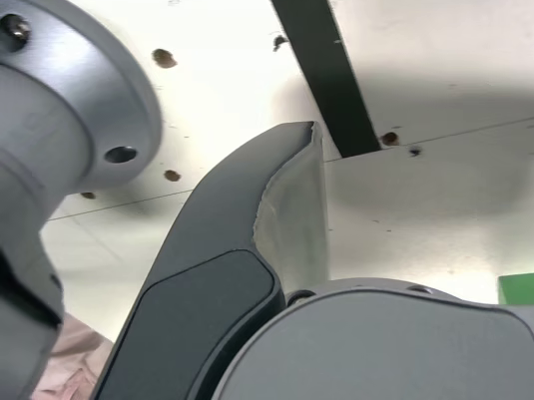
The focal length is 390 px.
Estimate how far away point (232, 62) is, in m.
0.158
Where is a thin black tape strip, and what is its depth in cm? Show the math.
Location: (310, 31)
Endpoints: (290, 44), (336, 23)
Size in the image = sqrt((336 - 290)^2 + (44 - 23)^2) = 51 px
Real size: about 2.0 cm
Distance = focal length * real size / size in the image = 390 * 2.0 / 51 = 15.3 cm
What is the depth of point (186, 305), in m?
0.067
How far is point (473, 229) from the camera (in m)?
0.217
